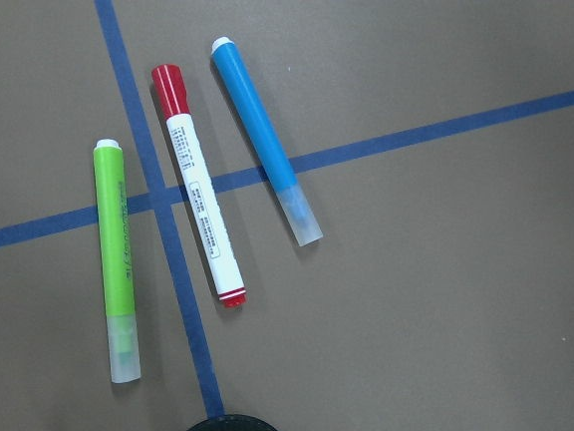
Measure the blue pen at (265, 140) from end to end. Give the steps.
Actual span ≈ 13.2 cm
Edge pixels: (218, 39), (311, 240)
Span in the image = √((311 − 218)² + (240 − 39)²) = 221 px
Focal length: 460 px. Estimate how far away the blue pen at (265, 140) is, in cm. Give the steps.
Depth = focal length × actual span ÷ span in the image = 460 × 13.2 ÷ 221 = 27.5 cm
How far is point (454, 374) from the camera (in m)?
0.28
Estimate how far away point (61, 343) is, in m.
0.25
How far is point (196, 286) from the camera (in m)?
0.27
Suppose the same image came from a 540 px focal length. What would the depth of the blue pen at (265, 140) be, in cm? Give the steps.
Depth = focal length × actual span ÷ span in the image = 540 × 13.2 ÷ 221 = 32.3 cm
